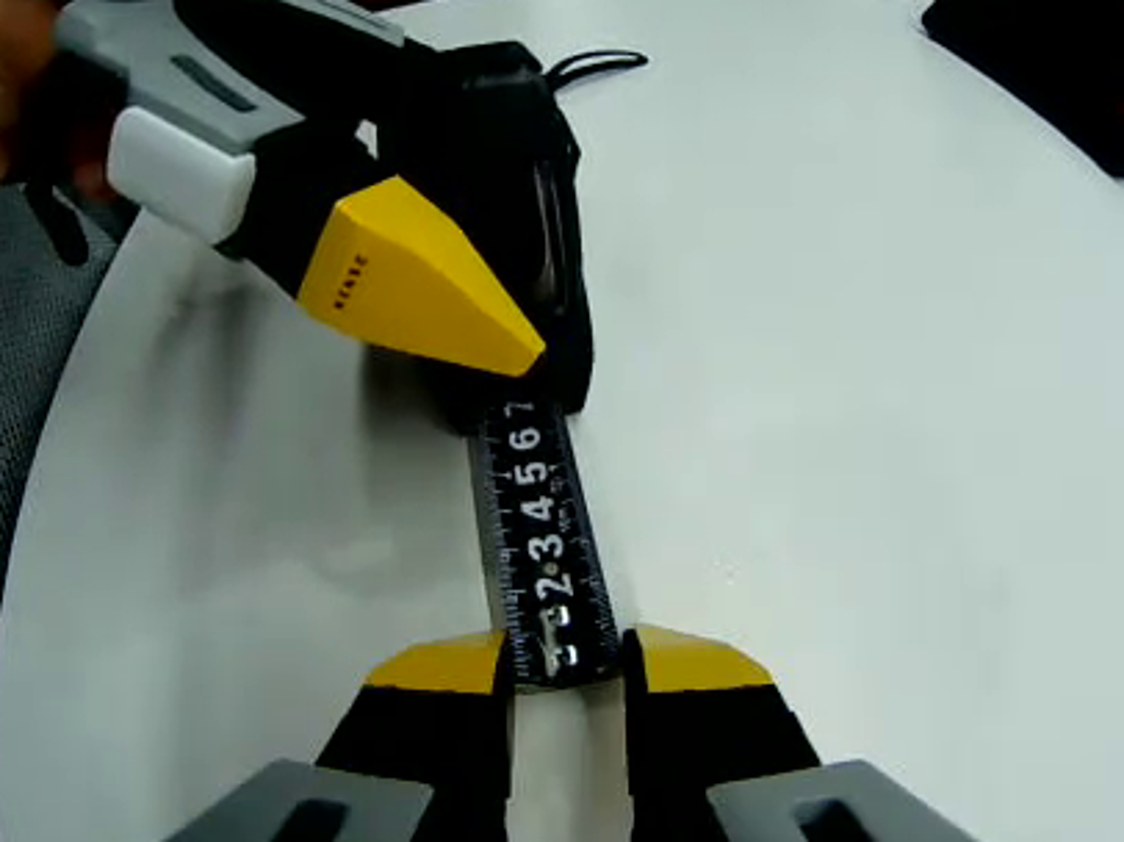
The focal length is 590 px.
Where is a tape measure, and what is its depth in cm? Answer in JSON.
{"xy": [538, 541], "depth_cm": 12.2}
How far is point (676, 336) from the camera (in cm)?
17.9
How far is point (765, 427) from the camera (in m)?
0.156
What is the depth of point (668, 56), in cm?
31.3
